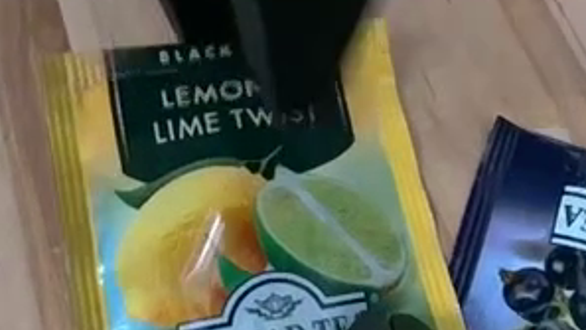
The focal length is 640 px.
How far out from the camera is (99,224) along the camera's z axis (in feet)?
0.34

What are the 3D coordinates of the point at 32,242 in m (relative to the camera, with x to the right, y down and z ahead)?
(-0.041, 0.012, 0.103)

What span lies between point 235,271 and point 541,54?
6.6 cm

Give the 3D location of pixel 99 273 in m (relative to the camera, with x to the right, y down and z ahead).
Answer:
(-0.030, 0.017, 0.101)

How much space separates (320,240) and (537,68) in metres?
0.05

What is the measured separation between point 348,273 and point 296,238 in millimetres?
10

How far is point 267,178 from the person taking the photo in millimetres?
106

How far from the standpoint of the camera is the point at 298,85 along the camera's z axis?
107 millimetres

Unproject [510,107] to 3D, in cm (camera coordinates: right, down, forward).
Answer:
(3.7, -1.0, 10.9)

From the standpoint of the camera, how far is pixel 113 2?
0.12 m

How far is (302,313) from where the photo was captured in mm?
98

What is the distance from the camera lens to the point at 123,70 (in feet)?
0.37

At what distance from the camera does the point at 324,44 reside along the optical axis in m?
0.10

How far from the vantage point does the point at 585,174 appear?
104mm

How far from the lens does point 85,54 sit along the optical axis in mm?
115

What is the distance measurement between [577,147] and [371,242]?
39mm

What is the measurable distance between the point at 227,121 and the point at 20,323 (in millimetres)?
45
